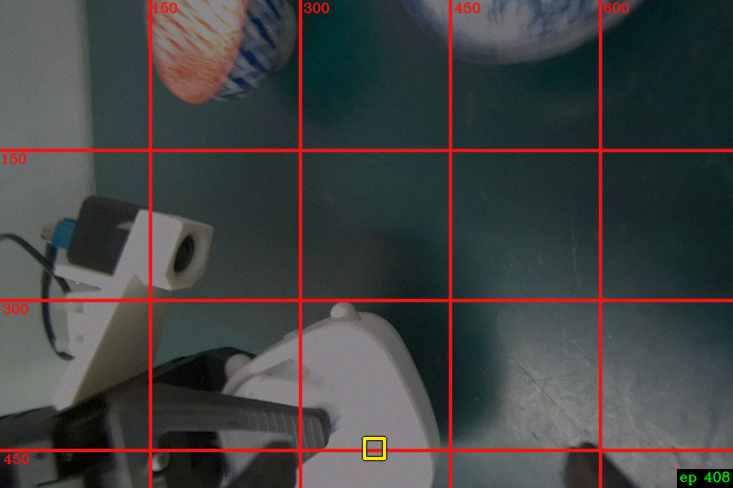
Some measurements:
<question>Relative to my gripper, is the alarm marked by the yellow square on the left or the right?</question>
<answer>left</answer>
